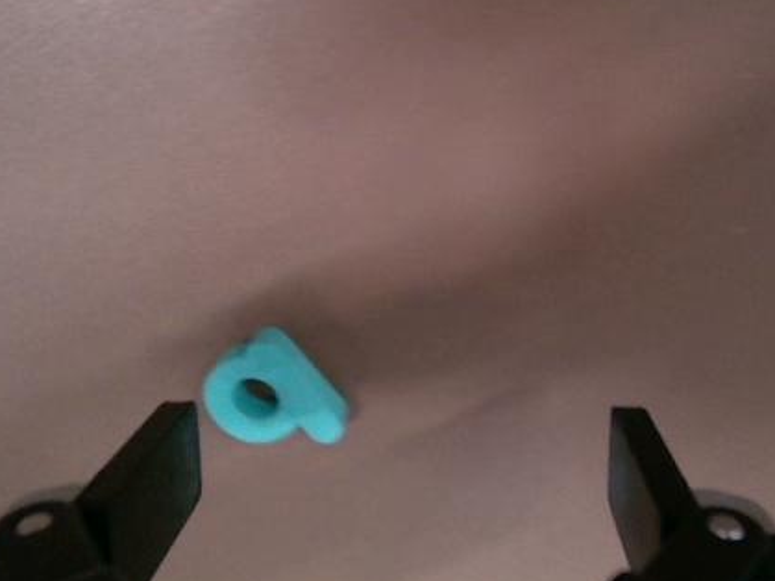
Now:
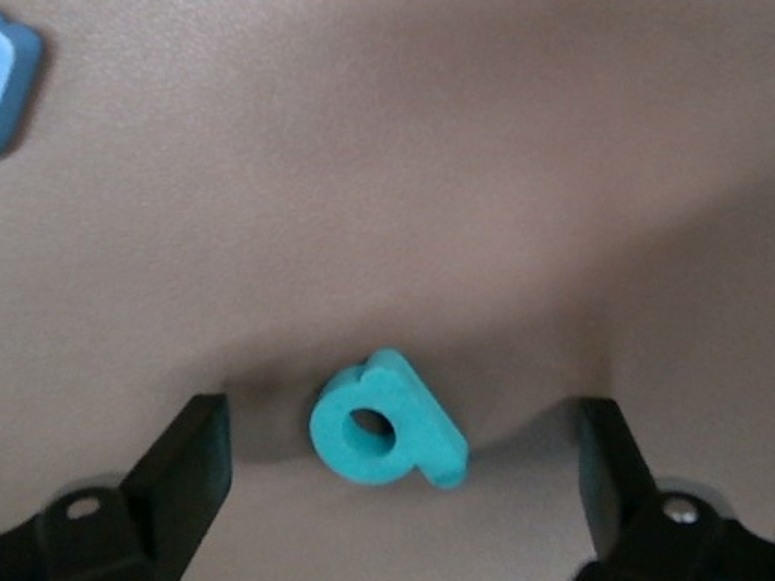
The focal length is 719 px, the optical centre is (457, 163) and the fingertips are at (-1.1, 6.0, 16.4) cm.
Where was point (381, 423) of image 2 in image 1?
[266, 390]
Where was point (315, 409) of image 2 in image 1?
[206, 381]
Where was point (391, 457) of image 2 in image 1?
[276, 419]
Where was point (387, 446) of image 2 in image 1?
[273, 410]
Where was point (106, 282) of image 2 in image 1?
[16, 279]
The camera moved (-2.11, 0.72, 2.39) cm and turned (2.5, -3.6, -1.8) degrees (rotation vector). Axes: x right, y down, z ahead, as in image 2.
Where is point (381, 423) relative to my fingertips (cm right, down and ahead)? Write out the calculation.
Match in image 1: (266, 390)
Lens distortion: small
Without the rotation = (266, 390) rotated by (-2.5, 3.6, 1.8) degrees = (304, 416)
Disparity in x = 304 - 381 = -77 px
Pixels from centre = 304 - 457 = -153 px
Depth = (focal length × move right - pixels from centre × move ahead) / disparity = (719 × (-2.11) - (-153) × 2.39) / (-77) = (-1517.09 - (-365.67)) / (-77) = -1151.42 / (-77) = 15.0 cm
Right of the camera = (x - centre x) × depth / focal length = (381 - 457) × 15.0 / 719 = -1.6 cm
Down from the camera = (y - centre y) × depth / focal length = (423 - 163) × 15.0 / 719 = 5.4 cm
From the fingertips = (right, down, depth) - fingertips = (-1.6, 5.4, 15.0) - (-1.1, 6.0, 16.4) = (-0.5, -0.6, -1.4) cm
Between the fingers? yes
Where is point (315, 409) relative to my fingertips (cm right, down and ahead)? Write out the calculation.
Match in image 1: (206, 381)
Lens distortion: small
Without the rotation = (206, 381) rotated by (-2.5, 3.6, 1.8) degrees = (245, 404)
Disparity in x = 245 - 315 = -70 px
Pixels from centre = 245 - 457 = -212 px
Depth = (focal length × move right - pixels from centre × move ahead) / disparity = (719 × (-2.11) - (-212) × 2.39) / (-70) = (-1517.09 - (-506.68)) / (-70) = -1010.41 / (-70) = 14.4 cm
Right of the camera = (x - centre x) × depth / focal length = (315 - 457) × 14.4 / 719 = -2.8 cm
Down from the camera = (y - centre y) × depth / focal length = (409 - 163) × 14.4 / 719 = 4.9 cm
From the fingertips = (right, down, depth) - fingertips = (-2.8, 4.9, 14.4) - (-1.1, 6.0, 16.4) = (-1.7, -1.1, -2.0) cm
Between the fingers? maybe
